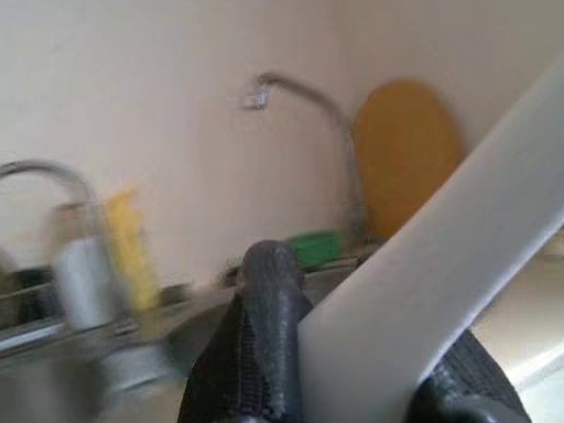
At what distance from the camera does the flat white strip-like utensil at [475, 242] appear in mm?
Looks like 72 mm.
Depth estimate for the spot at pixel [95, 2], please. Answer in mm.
824 mm, roughly.
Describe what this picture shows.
A dark gripper holds a long, flat white object in front of a blurry kitchen sink area, with a yellow-orange board leaning against the wall and a green item beside it.
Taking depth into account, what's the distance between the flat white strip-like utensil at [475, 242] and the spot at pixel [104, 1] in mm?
Around 916 mm.
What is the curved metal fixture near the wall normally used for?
Running water into a sink
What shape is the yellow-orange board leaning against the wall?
Round or oval
